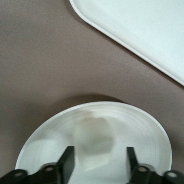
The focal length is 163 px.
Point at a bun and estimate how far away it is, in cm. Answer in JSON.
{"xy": [94, 142], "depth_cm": 19.6}
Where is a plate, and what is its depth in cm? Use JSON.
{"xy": [155, 136], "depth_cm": 21.4}
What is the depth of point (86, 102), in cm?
19.4
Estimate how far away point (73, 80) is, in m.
0.183
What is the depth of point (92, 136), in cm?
19.5
